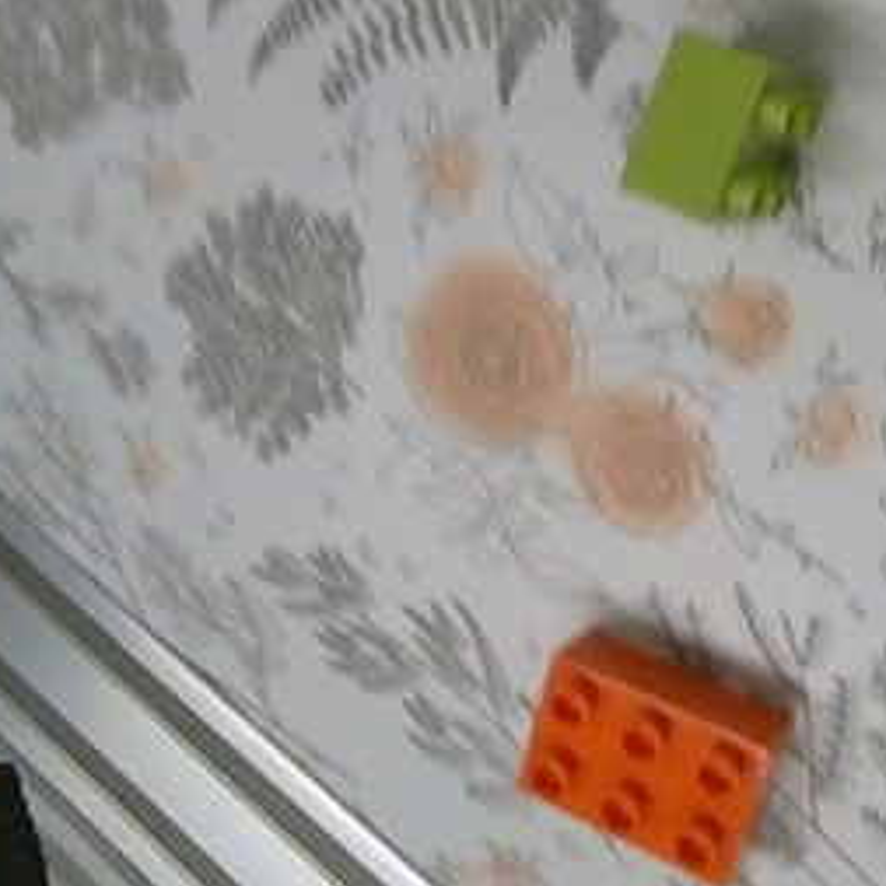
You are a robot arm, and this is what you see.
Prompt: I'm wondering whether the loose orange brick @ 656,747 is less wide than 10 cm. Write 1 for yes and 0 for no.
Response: 1

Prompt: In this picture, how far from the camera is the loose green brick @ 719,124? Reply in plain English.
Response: Seen from the camera, the loose green brick @ 719,124 lies at a depth of 24.4 cm.

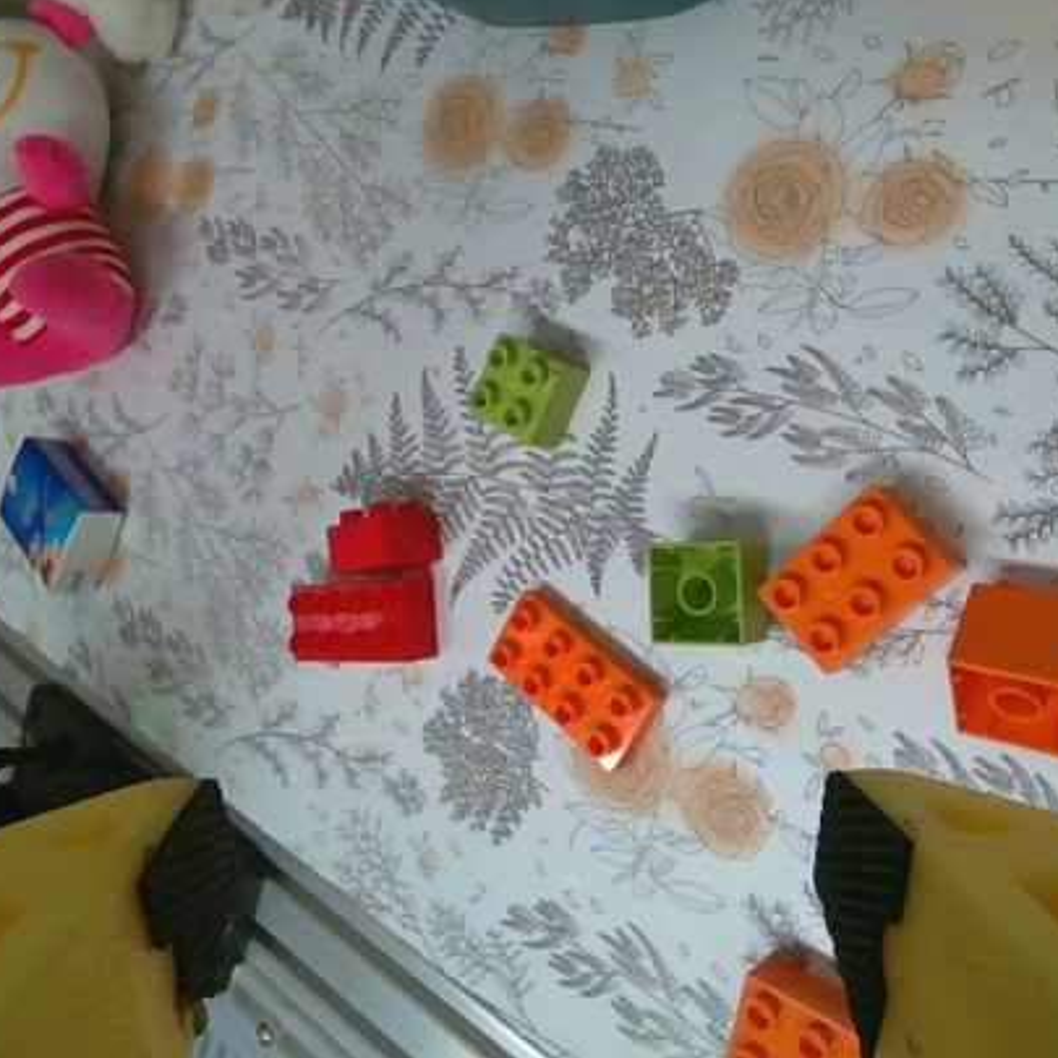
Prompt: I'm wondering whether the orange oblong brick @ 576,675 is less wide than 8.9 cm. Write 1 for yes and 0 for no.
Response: 1

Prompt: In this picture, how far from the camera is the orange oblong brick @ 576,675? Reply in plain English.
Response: Seen from the camera, the orange oblong brick @ 576,675 lies at a depth of 34.9 cm.

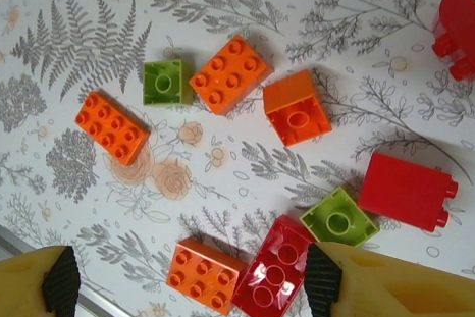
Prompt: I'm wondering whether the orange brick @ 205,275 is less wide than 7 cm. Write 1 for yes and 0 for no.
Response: 1

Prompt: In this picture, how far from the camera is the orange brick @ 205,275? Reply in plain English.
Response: Seen from the camera, the orange brick @ 205,275 lies at a depth of 26.6 cm.

